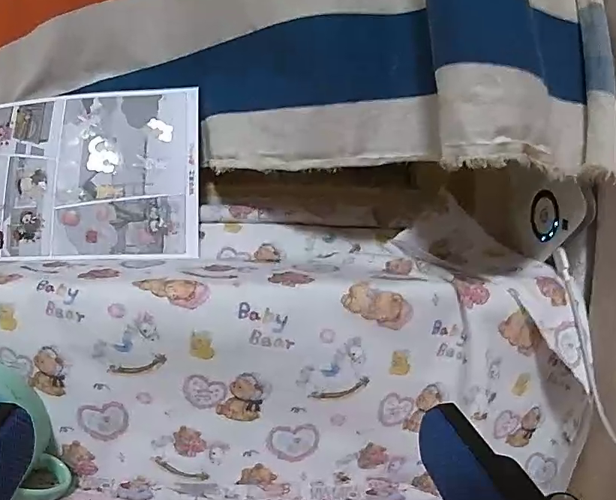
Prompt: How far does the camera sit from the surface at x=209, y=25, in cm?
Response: Around 35.2 centimetres

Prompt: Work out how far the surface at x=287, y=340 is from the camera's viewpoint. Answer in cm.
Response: Around 28.4 centimetres

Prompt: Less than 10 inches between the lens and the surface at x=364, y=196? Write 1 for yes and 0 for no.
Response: 0

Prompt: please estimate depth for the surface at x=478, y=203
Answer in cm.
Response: Around 42.4 centimetres

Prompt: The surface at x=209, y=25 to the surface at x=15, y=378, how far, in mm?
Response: Around 316 millimetres

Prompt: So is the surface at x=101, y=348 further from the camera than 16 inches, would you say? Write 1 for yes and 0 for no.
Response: 0

